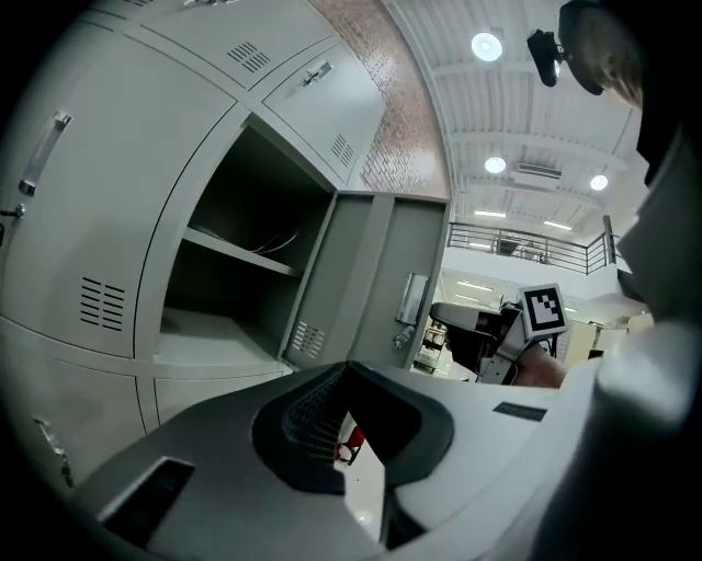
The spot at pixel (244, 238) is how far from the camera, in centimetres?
48.9 centimetres
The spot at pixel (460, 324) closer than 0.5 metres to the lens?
yes
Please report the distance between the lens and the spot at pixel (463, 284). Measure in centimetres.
540.9 centimetres
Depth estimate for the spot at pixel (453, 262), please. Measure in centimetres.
437.1 centimetres
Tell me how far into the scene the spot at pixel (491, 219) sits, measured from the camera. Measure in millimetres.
4623 millimetres
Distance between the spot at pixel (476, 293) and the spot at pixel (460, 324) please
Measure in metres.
6.537 metres
